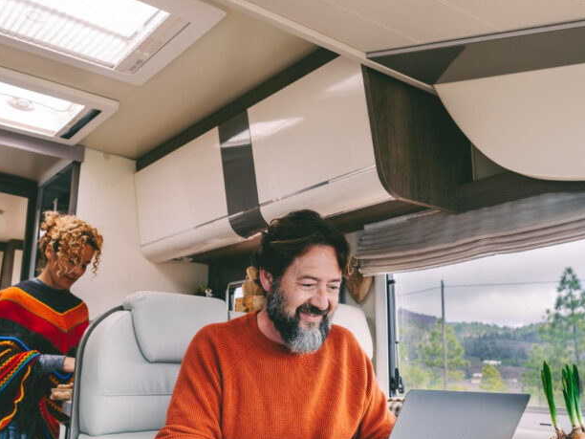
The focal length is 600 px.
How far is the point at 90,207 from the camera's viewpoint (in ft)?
11.6

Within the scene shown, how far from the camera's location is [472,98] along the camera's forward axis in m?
2.12

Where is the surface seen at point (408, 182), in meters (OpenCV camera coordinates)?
(0.44, -0.14, 2.34)

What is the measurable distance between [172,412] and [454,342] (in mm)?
1653

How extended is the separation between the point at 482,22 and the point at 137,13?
4.01 ft

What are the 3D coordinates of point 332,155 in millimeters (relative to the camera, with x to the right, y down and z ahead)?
(155, -254, 2405)

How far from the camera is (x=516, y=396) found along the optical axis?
1153 millimetres

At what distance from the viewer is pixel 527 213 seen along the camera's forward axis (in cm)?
230

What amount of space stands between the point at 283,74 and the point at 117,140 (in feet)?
4.19

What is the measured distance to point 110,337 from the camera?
169 centimetres

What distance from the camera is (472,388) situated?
2.56 meters

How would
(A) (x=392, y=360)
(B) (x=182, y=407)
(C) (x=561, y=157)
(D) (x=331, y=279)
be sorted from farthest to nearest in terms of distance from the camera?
(A) (x=392, y=360) > (C) (x=561, y=157) > (D) (x=331, y=279) > (B) (x=182, y=407)

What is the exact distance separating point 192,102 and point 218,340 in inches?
69.3

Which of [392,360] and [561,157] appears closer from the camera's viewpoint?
[561,157]

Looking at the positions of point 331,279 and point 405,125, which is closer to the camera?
point 331,279

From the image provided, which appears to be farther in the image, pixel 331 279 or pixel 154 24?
pixel 154 24

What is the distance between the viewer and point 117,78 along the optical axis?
2685 millimetres

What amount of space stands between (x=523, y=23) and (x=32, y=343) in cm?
205

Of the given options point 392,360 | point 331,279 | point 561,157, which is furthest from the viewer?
point 392,360

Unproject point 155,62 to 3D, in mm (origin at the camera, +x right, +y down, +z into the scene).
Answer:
(-584, -665, 2532)

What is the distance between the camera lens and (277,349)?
157 cm

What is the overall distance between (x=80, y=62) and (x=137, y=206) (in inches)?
53.4

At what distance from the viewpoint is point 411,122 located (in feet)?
7.81
